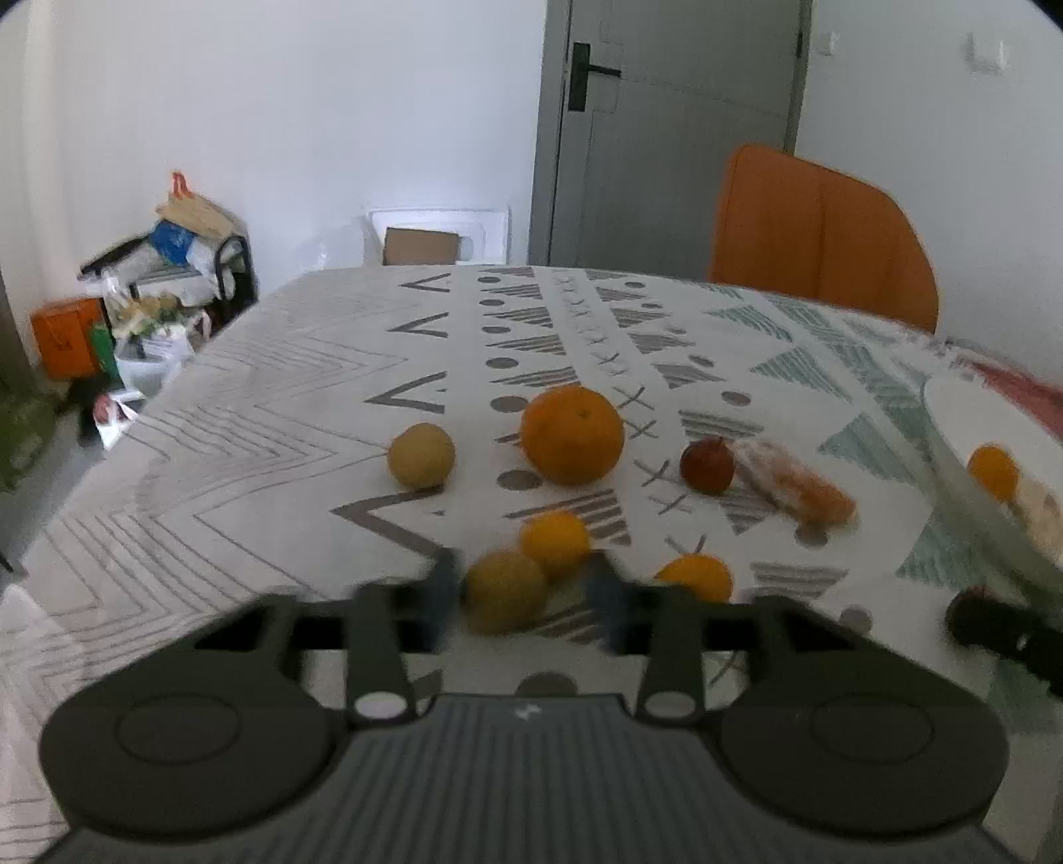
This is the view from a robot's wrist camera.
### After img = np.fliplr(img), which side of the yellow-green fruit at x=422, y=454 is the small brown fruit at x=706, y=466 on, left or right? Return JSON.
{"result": "left"}

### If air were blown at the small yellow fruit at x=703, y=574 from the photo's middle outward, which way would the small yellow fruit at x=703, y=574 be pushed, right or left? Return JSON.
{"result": "right"}

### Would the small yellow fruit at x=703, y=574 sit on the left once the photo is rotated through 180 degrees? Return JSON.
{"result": "yes"}

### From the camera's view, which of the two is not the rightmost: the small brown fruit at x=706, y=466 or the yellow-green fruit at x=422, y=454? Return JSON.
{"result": "the yellow-green fruit"}

